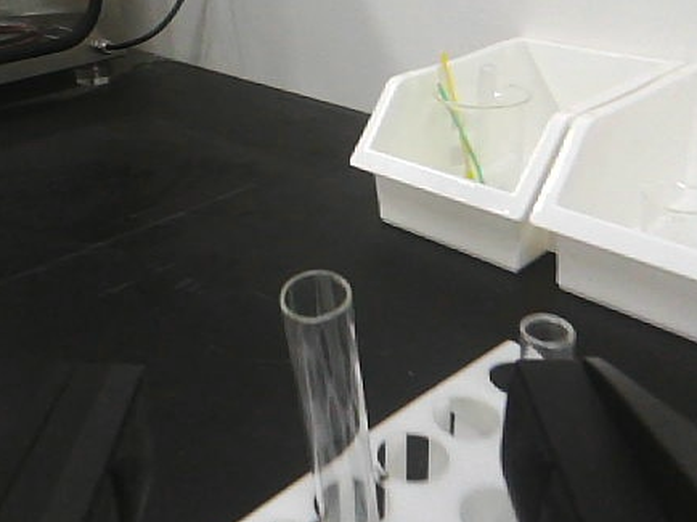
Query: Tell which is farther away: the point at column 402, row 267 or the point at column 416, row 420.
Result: I think the point at column 402, row 267.
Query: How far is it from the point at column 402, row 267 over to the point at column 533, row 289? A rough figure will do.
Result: My estimate is 98 mm.
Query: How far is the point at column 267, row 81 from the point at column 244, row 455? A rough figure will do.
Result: Best guess: 698 mm.
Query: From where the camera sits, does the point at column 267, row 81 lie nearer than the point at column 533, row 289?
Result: No
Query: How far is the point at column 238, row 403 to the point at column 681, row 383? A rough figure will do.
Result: Roughly 260 mm in a straight line.
